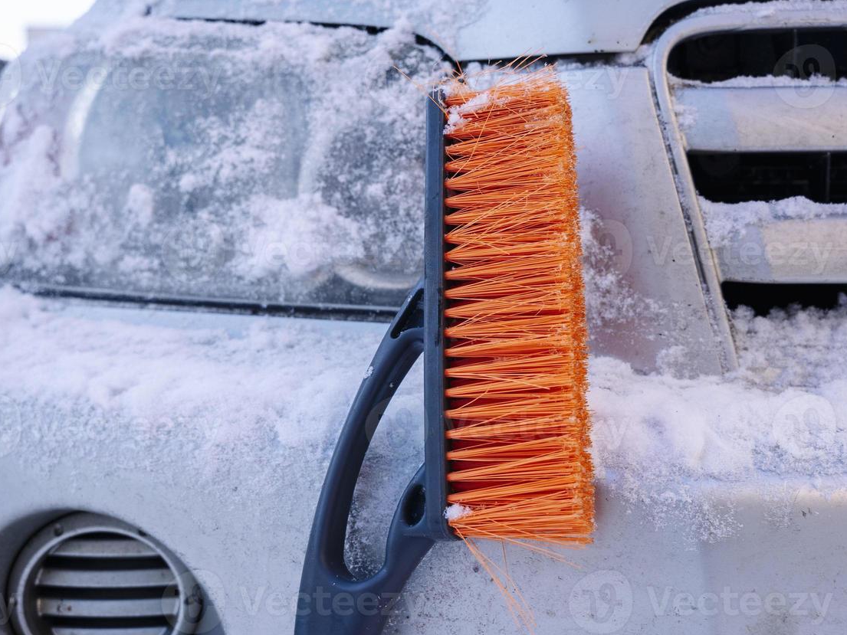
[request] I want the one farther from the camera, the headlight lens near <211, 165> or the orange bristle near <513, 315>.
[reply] the headlight lens
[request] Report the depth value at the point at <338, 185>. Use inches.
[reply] approximately 28.5 inches
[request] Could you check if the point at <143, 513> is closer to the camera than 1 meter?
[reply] yes
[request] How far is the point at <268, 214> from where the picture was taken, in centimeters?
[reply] approximately 73.4 centimeters
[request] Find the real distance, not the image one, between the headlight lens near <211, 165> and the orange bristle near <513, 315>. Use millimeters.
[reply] approximately 272 millimeters
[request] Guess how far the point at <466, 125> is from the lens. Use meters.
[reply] approximately 0.645 meters
